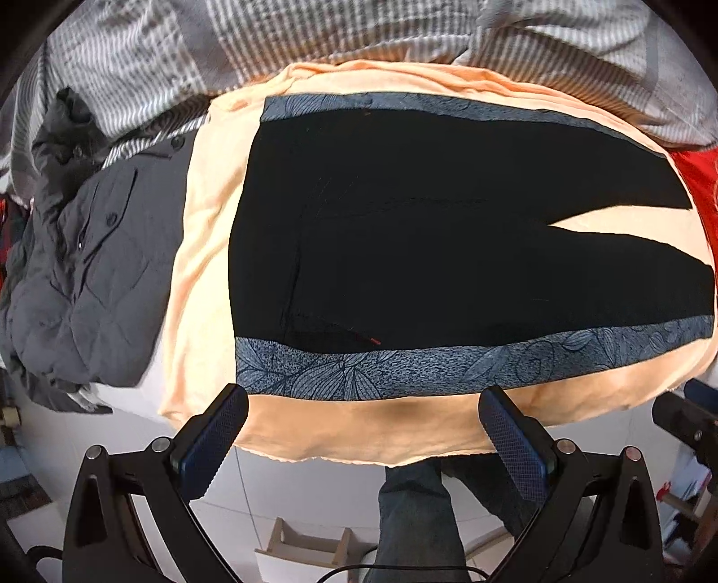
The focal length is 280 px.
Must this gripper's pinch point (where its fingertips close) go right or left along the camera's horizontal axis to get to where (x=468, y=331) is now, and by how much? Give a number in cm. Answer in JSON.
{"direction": "right", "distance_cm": 7.3}

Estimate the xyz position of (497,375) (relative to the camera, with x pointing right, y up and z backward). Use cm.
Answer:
(9.7, -5.3, -17.9)

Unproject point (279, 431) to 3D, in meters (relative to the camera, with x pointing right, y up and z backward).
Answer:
(-0.069, -0.106, -0.204)

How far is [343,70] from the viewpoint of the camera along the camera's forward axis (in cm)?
23.6

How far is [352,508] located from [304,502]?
12.5cm

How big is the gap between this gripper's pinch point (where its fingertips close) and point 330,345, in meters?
0.059

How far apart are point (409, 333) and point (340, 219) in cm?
9.6

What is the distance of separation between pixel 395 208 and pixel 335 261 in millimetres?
61

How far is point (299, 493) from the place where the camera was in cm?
57.2

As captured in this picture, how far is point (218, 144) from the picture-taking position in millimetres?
223

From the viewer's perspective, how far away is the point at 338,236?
197 mm

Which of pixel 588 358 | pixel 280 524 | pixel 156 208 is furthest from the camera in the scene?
pixel 280 524

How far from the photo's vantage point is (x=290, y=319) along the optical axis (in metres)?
0.189

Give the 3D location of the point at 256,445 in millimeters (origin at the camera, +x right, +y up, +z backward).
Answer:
(-97, -130, -215)

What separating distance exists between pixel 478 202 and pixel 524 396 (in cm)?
16.5

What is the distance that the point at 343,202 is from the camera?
7.95 inches

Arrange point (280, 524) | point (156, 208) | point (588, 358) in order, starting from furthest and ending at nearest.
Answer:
point (280, 524)
point (156, 208)
point (588, 358)

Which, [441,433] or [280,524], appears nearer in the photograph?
[441,433]

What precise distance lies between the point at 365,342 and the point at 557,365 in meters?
0.156

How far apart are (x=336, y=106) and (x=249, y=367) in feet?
0.814

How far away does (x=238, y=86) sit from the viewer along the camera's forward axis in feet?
0.790

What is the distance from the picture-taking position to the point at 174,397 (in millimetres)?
201

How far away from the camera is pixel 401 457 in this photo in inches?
8.78

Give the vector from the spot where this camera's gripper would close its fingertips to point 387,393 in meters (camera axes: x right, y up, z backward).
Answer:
(0.016, -0.026, -0.048)

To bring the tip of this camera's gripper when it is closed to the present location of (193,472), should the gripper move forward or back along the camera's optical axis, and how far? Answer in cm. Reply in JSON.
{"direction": "back", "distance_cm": 7.1}

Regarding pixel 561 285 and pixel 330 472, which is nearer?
pixel 561 285
